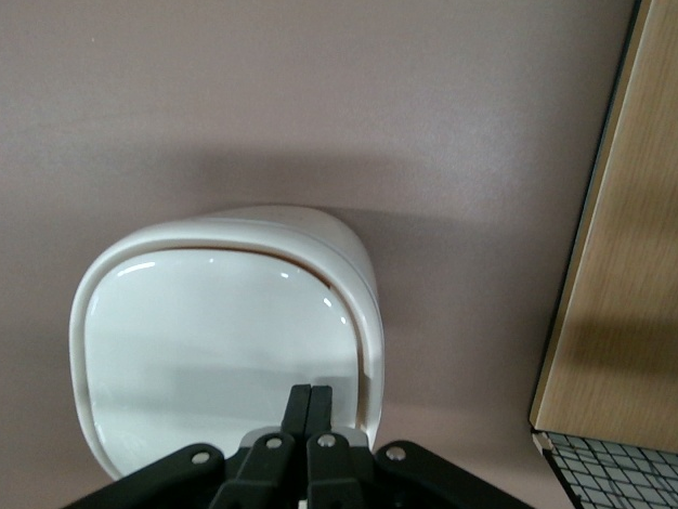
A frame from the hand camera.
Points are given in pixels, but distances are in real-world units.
range point (532, 461) to point (373, 314): 9.5 inches
depth at point (381, 203): 11.1 inches
point (288, 429) distance to camera: 4.7 inches
more distant of point (359, 360) / point (532, 461): point (532, 461)
Euclidean point (381, 203)–point (24, 318): 11.4 inches
depth of point (90, 337): 6.7 inches
point (24, 318) distance from viewpoint: 12.8 inches
